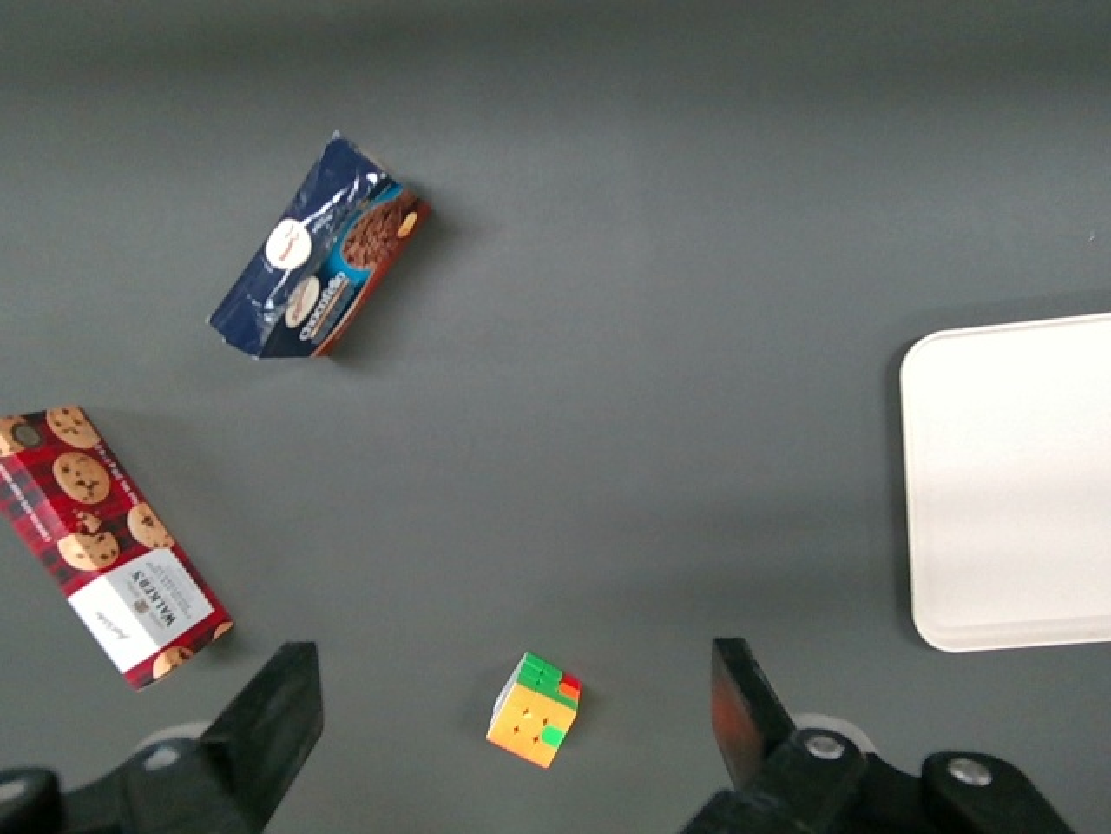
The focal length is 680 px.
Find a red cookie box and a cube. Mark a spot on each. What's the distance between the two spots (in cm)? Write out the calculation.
Red cookie box: pixel (110, 546), depth ≈ 52.7 cm
Cube: pixel (533, 709), depth ≈ 52.0 cm
Gap across the image ≈ 35.7 cm
Depth gap = 52.7 - 52.0 = 0.7 cm
Distance = sqrt(gap across the image^2 + depth gap^2) = sqrt(35.7^2 + 0.7^2) = 35.7 cm
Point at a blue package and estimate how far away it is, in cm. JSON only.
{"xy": [320, 247], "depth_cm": 44.3}
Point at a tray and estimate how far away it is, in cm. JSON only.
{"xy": [1007, 487], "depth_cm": 54.1}
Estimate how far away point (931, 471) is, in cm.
54.3
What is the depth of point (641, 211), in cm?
53.1
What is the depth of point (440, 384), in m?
0.560
